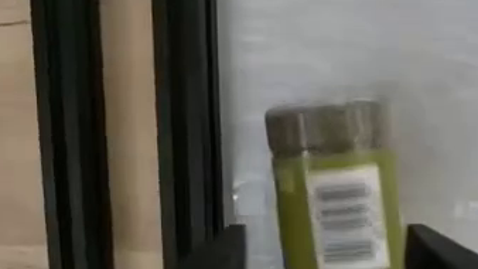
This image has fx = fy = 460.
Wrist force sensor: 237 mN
Tell me the along-axis distance from the gripper's tips to the dark frame rail @ x=74, y=122. Answer: 8.8 cm
Determine the vertical component, in the gripper camera image, of the dark frame rail @ x=74, y=122's offset from the gripper's pointing line. Answer: up: 0.8 cm
Which way, and how far, should the hand shift sideways to be centered on the dark frame rail @ x=74, y=122? Answer: left: 10.0 cm
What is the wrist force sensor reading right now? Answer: The wrist force sensor reads 237 mN.
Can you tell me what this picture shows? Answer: A blurry green container with a dark cap and a white barcode label sits on a pale grey surface, beside black rails and light wood.
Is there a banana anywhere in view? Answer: No, no banana.
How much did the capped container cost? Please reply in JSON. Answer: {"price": null, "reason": "The container's price can't be told from the photo."}
